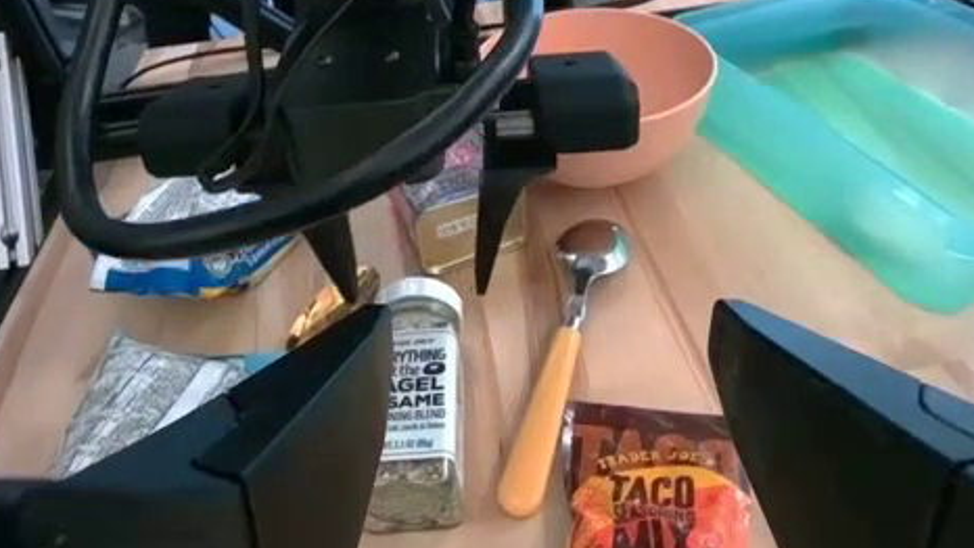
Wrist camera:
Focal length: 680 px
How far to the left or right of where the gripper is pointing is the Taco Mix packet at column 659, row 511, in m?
right: 0.049
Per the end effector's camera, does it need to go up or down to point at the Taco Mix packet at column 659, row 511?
down
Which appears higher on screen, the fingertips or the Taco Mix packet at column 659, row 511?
the fingertips
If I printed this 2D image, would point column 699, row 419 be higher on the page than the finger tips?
no
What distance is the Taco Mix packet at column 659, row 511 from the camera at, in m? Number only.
0.261
